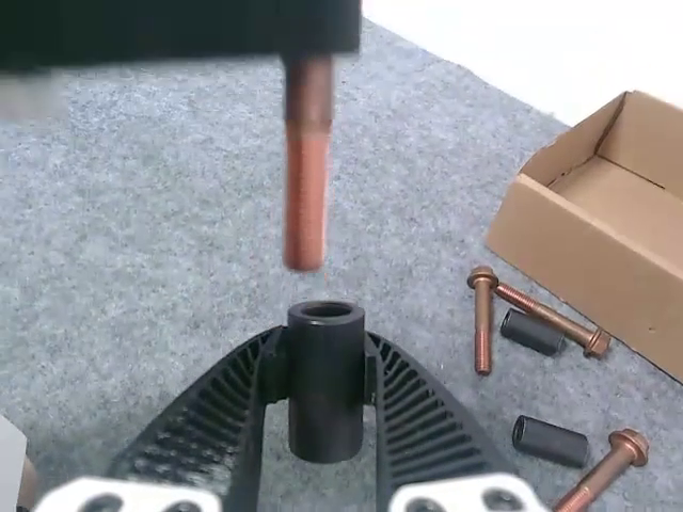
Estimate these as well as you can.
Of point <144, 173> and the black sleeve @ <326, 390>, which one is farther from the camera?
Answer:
That would be point <144, 173>.
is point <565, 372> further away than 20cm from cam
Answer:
Yes.
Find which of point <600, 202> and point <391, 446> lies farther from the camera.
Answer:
Point <600, 202> is further.
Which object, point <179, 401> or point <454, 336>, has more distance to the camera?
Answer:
Point <454, 336> is the farther one.
